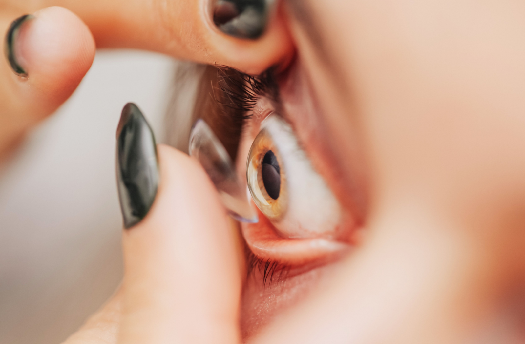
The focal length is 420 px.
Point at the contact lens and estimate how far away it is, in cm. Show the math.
Position in the image: (221, 172)
Edge pixels: (194, 124), (249, 222)
Size in the image = sqrt((249 - 194)^2 + (222 - 124)^2) = 112 px
Actual size ≈ 1.4 cm
Distance = focal length * actual size / size in the image = 420 * 1.4 / 112 = 5.2 cm
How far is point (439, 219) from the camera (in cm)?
3.2
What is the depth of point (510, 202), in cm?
2.9
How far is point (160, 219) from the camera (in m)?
0.040
